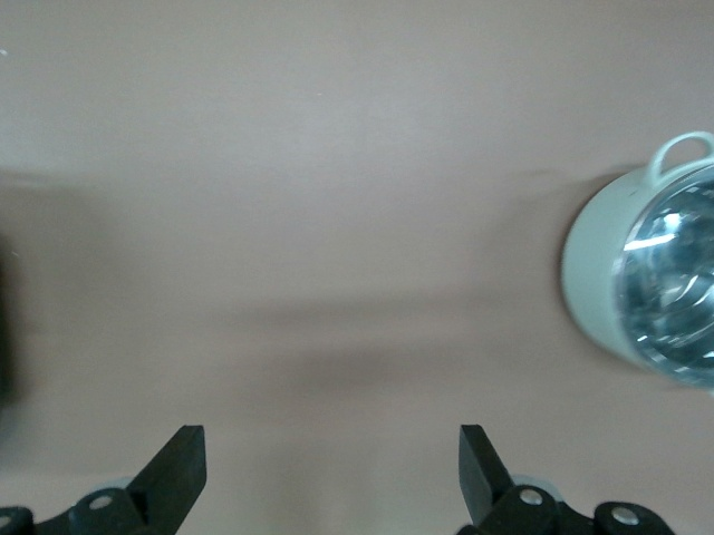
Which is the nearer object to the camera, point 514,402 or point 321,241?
point 321,241

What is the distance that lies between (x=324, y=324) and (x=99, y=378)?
0.317 metres

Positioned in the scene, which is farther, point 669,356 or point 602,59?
point 602,59

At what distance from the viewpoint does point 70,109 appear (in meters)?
0.531

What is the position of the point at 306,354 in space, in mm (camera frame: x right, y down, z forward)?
(-73, 111, 582)

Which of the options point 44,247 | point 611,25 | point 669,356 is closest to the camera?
point 669,356

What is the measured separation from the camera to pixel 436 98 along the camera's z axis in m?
0.533

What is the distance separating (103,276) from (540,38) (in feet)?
2.069

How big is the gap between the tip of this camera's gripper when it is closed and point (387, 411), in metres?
0.454

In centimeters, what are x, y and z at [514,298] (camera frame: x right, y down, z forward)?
(20.5, 3.4, 57.3)

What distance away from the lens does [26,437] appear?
1.965 feet

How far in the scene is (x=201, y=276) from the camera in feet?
1.841

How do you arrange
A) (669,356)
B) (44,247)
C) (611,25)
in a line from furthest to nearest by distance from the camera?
(44,247) → (611,25) → (669,356)

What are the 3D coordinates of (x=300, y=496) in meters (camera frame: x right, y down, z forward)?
(-0.086, 0.322, 0.617)

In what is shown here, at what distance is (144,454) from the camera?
1.984ft

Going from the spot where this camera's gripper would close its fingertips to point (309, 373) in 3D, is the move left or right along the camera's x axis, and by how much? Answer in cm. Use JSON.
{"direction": "left", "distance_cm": 5.9}

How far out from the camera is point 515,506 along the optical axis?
0.101 meters

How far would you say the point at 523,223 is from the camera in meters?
0.557

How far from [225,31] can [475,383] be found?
1.813ft

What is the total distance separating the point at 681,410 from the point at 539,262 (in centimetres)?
30.0

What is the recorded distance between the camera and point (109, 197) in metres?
0.548

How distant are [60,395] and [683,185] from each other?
0.792 m

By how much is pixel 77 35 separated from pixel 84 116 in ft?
0.308

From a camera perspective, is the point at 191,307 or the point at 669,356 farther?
the point at 191,307

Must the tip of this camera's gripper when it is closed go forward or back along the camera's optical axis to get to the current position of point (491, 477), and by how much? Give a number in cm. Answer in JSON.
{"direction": "back", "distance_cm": 4.9}

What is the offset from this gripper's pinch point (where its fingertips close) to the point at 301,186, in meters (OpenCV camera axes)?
(-0.064, -0.170, 0.380)

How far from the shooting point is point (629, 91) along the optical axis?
0.533 meters
